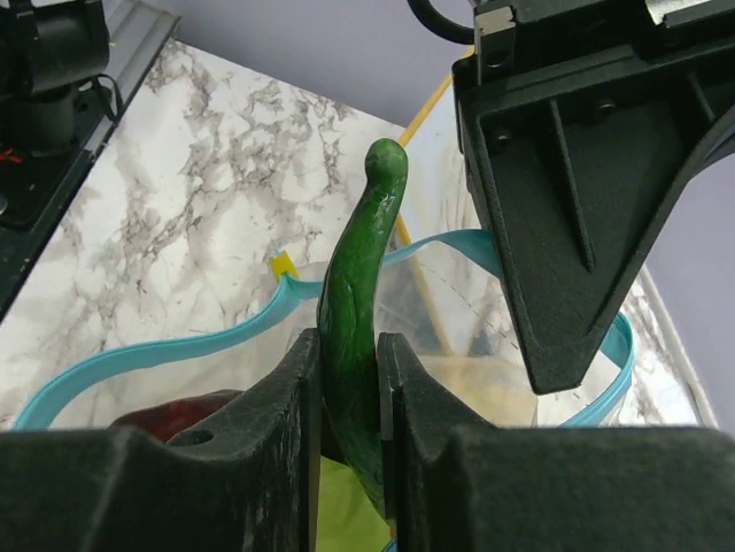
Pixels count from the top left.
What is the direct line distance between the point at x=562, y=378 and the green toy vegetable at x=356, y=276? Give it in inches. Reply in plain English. 2.4 inches or so.
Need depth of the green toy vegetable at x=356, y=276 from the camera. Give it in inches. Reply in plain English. 4.9 inches, roughly.
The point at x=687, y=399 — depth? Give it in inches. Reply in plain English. Estimated at 23.4 inches.
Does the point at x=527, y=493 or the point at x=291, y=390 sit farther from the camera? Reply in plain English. The point at x=291, y=390 is the farther one.
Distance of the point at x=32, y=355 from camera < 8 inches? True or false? false
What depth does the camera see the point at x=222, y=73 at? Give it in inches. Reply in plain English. It's about 24.3 inches away.
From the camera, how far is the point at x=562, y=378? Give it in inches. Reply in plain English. The point at x=562, y=378 sits about 5.2 inches away.
